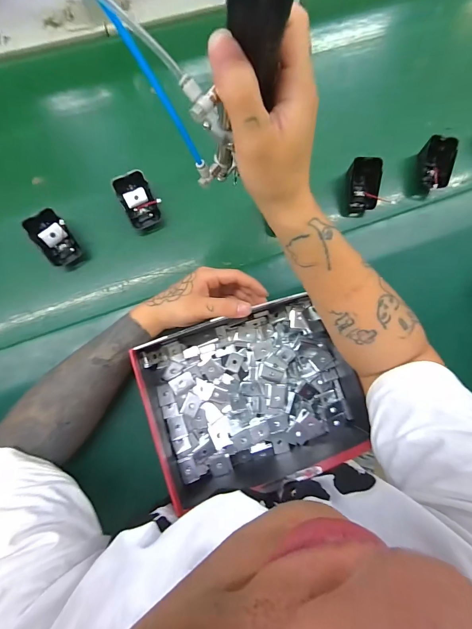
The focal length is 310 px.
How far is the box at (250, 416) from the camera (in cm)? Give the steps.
Opposite edges: (151, 435), (355, 373)
True size ~ 25.9 cm
Size in pixels = sqrt((355 - 151)**2 + (435 - 373)**2) = 213 px
Depth = focal length * true size / size in pixels = 310 * 25.9 / 213 = 37.7 cm
